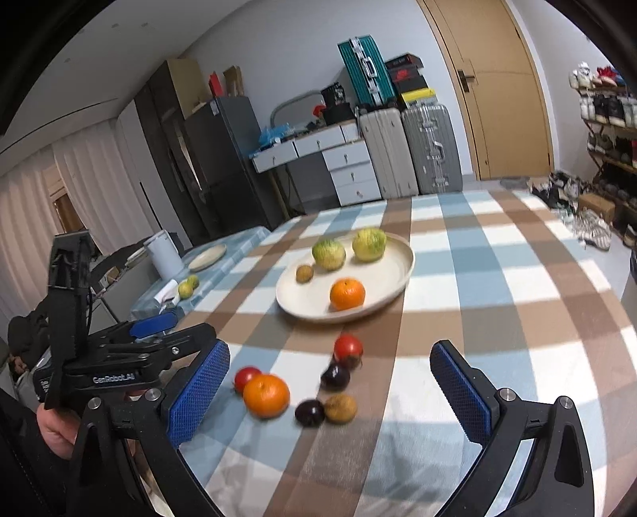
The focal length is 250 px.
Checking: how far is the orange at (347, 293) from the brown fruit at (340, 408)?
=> 133 millimeters.
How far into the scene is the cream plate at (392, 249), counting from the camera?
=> 360 millimeters.
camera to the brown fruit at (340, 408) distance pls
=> 167 millimeters.
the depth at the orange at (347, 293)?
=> 271 millimeters.
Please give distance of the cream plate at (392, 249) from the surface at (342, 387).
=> 228 millimeters.
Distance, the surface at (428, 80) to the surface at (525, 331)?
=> 2289 millimeters.
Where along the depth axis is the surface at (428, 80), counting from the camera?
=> 1488 millimeters.
